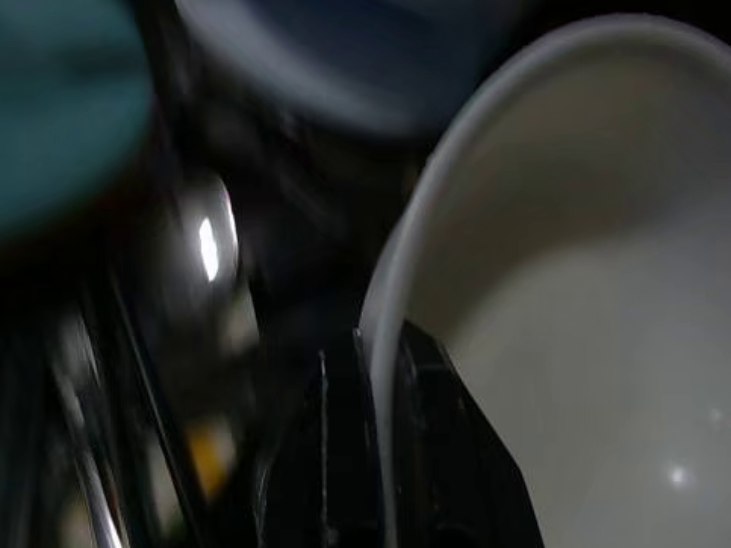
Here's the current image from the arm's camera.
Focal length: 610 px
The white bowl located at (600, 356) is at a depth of 15 cm.
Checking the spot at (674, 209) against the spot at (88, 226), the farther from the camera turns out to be the spot at (88, 226).
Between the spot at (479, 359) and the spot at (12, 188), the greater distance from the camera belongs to the spot at (12, 188).
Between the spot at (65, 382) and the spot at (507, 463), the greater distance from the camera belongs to the spot at (65, 382).
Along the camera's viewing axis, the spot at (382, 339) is 9 cm out.
